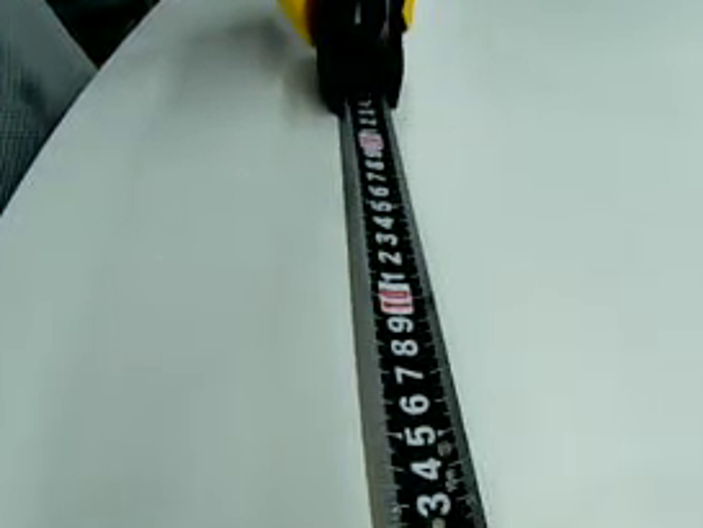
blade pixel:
395,361
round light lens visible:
No.
